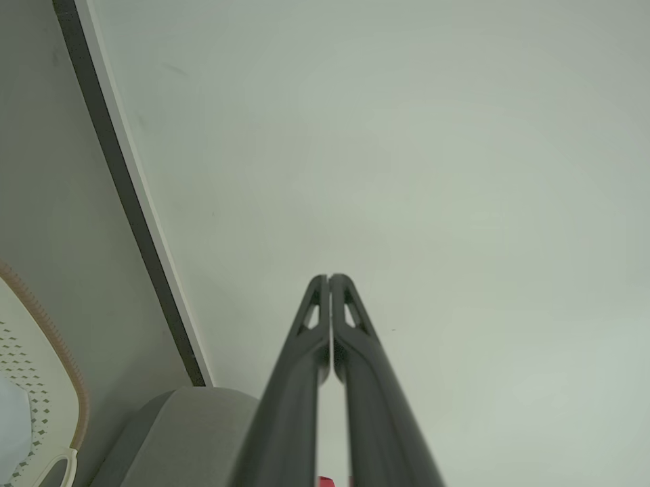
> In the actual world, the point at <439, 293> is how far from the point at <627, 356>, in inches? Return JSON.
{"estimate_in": 21.8}
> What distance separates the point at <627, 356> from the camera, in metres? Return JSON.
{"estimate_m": 0.827}
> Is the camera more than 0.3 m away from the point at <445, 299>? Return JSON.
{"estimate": true}
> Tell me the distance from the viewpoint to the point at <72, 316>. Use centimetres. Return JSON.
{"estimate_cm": 57.9}
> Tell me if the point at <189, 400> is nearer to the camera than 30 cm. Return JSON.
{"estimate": false}
